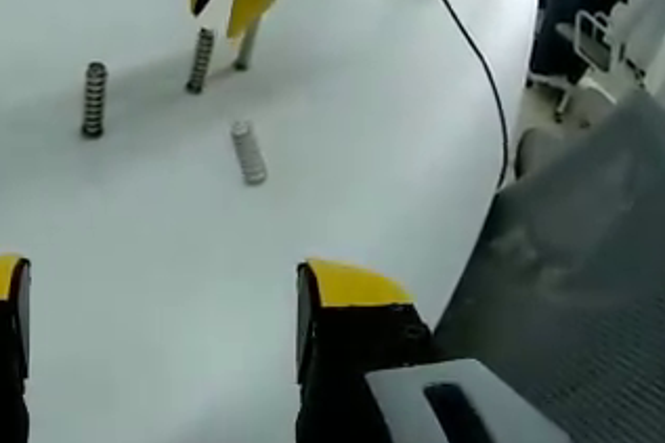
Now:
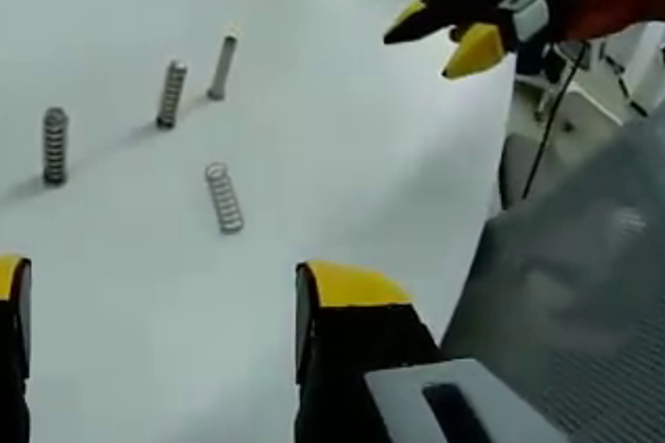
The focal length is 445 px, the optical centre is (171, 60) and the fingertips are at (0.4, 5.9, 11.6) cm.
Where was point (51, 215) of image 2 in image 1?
[86, 167]
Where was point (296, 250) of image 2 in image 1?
[315, 214]
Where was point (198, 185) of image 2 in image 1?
[224, 142]
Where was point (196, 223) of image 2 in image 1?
[221, 179]
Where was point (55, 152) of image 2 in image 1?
[95, 104]
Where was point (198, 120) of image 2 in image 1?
[225, 87]
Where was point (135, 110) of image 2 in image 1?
[165, 75]
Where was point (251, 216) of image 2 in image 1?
[274, 169]
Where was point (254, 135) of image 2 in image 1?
[280, 101]
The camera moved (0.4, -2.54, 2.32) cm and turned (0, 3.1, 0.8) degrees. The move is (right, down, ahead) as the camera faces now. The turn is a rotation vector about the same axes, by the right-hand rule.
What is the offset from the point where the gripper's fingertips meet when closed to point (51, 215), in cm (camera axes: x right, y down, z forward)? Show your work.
Same point in image 1: (86, 167)
Lens distortion: too large to triangulate
Depth ≈ 26.0 cm
Right of the camera ≈ -7.5 cm
Down from the camera ≈ 9.7 cm
From the fingertips = (right, down, depth) − fingertips = (-7.5, 9.7, 26.0) − (0.4, 5.9, 11.6) = (-7.9, 3.8, 14.4) cm
Between the fingers? no
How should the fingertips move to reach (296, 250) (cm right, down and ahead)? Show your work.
Same point in image 1: (315, 214)
Lens distortion: too large to triangulate
Depth ≈ 26.5 cm
Right of the camera ≈ 8.3 cm
Down from the camera ≈ 12.5 cm
From the fingertips = (right, down, depth) − fingertips = (8.3, 12.5, 26.5) − (0.4, 5.9, 11.6) = (7.9, 6.6, 14.9) cm
Between the fingers? no
